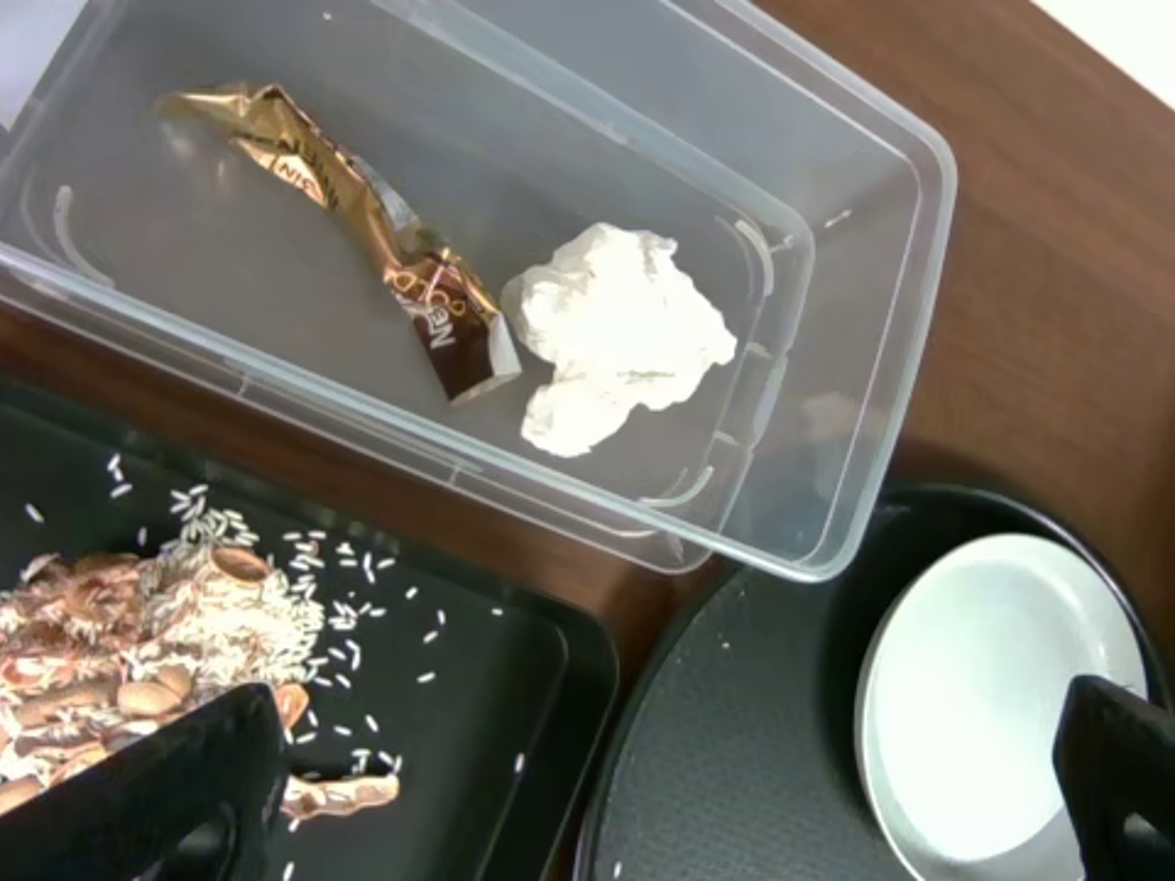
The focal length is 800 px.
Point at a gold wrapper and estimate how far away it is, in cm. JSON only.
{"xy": [449, 307], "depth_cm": 30.7}
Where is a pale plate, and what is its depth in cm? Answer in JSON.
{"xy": [1004, 622], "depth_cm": 42.7}
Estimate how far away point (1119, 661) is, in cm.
43.8
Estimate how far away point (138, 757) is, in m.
0.073
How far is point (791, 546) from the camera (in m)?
0.297
